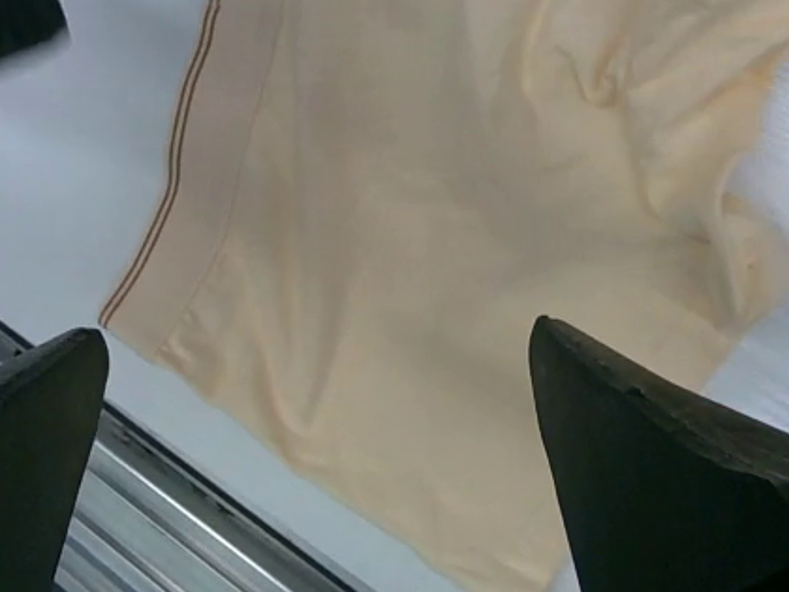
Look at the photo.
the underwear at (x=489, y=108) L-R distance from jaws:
right 56 millimeters
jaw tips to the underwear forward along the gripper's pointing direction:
115 millimeters
